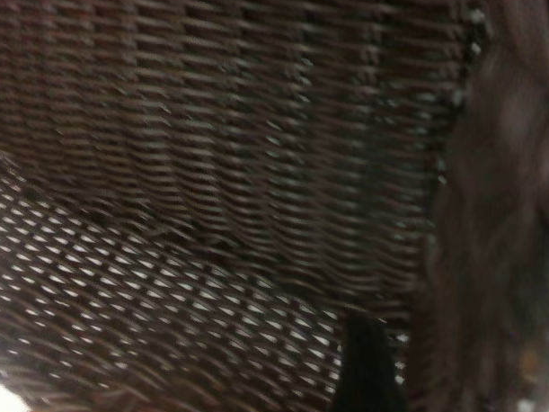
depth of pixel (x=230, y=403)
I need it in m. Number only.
0.195

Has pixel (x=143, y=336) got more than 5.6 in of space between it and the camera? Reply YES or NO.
YES

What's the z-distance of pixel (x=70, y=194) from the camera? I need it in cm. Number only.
27.8

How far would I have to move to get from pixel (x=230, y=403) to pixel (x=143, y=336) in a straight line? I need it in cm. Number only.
4.6

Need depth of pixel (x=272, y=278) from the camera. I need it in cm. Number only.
23.3

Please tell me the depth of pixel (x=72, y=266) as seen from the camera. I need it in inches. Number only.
9.6

